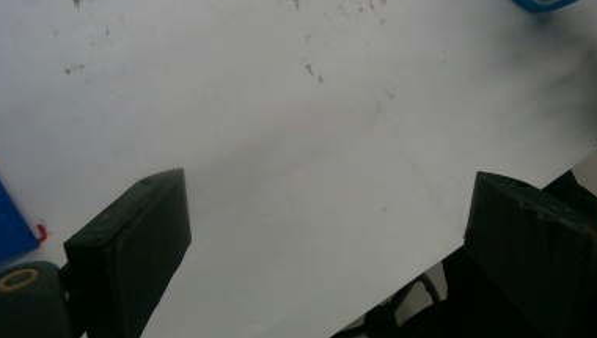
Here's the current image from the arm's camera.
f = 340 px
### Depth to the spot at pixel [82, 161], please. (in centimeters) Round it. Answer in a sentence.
The depth is 19 cm.

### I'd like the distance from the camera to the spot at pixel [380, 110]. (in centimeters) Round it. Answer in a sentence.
Its depth is about 24 cm.

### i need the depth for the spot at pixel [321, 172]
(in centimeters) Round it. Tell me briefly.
Close to 23 cm.

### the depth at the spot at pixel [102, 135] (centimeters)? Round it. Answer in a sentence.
It's 20 cm away.

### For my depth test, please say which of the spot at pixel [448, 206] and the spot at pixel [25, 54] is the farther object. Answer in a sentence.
That's the spot at pixel [448, 206].

